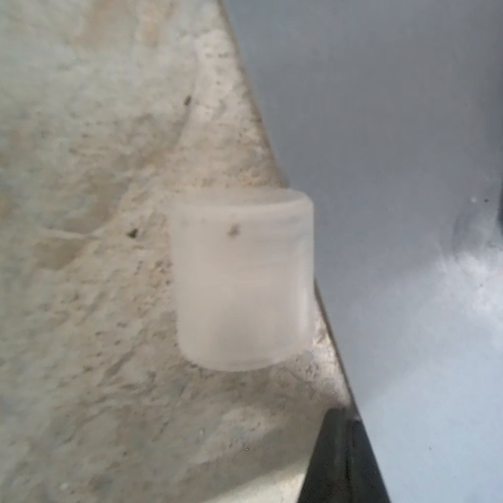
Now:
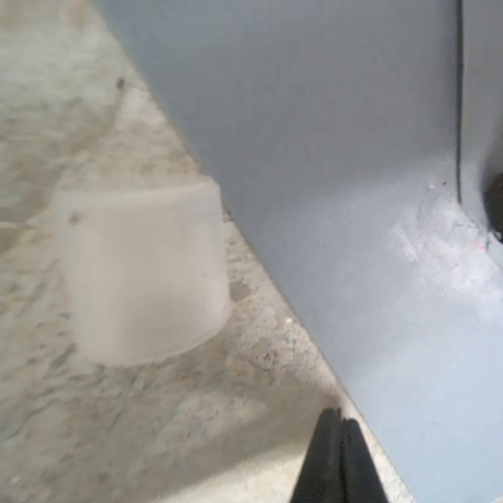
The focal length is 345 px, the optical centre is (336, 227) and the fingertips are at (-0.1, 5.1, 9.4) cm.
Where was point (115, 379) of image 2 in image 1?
[164, 389]
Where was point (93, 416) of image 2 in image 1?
[142, 424]
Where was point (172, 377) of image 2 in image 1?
[218, 388]
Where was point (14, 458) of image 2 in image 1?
[65, 464]
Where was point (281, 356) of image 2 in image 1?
[323, 369]
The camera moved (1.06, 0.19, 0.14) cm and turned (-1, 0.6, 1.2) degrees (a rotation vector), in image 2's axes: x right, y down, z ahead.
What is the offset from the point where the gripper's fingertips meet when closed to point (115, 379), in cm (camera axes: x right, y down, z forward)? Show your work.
Match in image 1: (164, 389)
Lens distortion: small
Without the rotation = (164, 389) rotated by (1, -0.6, -1.2) degrees = (164, 386)
Shift in x = 164 - 115 = 49 px
Pixels from centre = 164 - 336 = -172 px
Depth = (focal length × move right - pixels from centre × move ahead) / shift = (345 × 1.06 - (-172) × 0.14) / 49 = (365.7 - (-24.08)) / 49 = 389.78 / 49 = 8.0 cm
Right of the camera ≈ -5.1 cm
Down from the camera ≈ 3.2 cm
From the fingertips = (right, down, depth) - fingertips = (-5.1, 3.2, 8.0) - (-0.1, 5.1, 9.4) = (-5.0, -1.9, -1.4) cm
Between the fingers? no
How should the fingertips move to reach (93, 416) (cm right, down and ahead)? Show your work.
Match in image 1: (142, 424)
Lens distortion: small
Without the rotation = (142, 424) rotated by (1, -0.6, -1.2) degrees = (143, 421)
Shift in x = 143 - 93 = 50 px
Pixels from centre = 143 - 336 = -193 px
Depth = (focal length × move right - pixels from centre × move ahead) / shift = (345 × 1.06 - (-193) × 0.14) / 50 = (365.7 - (-27.02)) / 50 = 392.72 / 50 = 7.9 cm
Right of the camera ≈ -5.5 cm
Down from the camera ≈ 4.0 cm
From the fingertips = (right, down, depth) - fingertips = (-5.5, 4.0, 7.9) - (-0.1, 5.1, 9.4) = (-5.4, -1.1, -1.5) cm
Between the fingers? no
